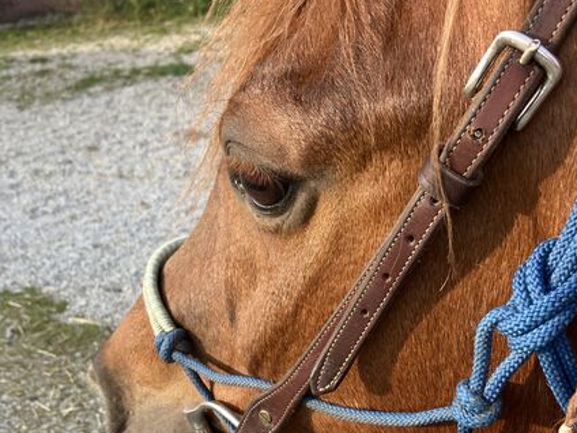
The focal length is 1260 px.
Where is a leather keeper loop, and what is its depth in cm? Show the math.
Position in the image: (447, 181)
Edges: (419, 170), (470, 192)
Size in pixels = √((470 − 419)² + (192 − 170)²) = 56 px
Real size ≈ 3.1 cm
Depth = focal length × real size ÷ size in pixels = 1260 × 3.1 ÷ 56 = 69.8 cm
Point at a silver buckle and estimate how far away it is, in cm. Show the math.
Position in the image: (525, 57)
Edges: (485, 52), (553, 87)
Size in pixels = √((553 − 485)² + (87 − 52)²) = 76 px
Real size ≈ 4.1 cm
Depth = focal length × real size ÷ size in pixels = 1260 × 4.1 ÷ 76 = 68.0 cm
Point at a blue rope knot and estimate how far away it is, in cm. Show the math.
Position in the image: (542, 300)
Edges: (513, 351), (557, 238)
Size in pixels = √((557 − 513)² + (351 − 238)²) = 121 px
Real size ≈ 6.8 cm
Depth = focal length × real size ÷ size in pixels = 1260 × 6.8 ÷ 121 = 70.8 cm
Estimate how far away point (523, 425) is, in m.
0.78
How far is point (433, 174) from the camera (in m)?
0.71
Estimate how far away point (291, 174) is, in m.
0.74
